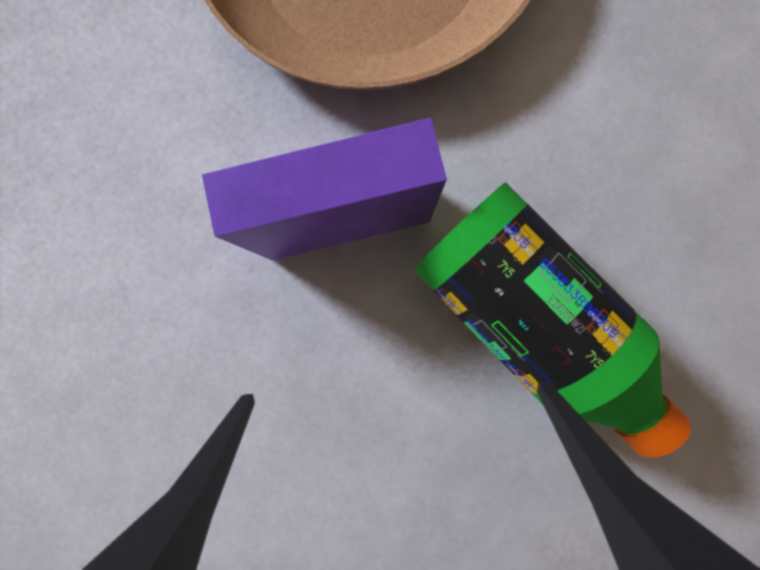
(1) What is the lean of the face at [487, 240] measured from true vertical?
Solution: approx. 84°
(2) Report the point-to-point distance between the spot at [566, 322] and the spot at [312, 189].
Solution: approx. 12.3 cm
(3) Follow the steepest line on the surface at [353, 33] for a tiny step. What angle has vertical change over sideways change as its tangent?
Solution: approx. 0°
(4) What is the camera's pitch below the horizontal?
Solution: approx. 85°
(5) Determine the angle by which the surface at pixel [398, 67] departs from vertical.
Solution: approx. 63°
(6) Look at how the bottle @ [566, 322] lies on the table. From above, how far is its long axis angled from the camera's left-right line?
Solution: approx. 47°
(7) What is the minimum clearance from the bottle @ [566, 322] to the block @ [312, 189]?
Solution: approx. 1.6 cm
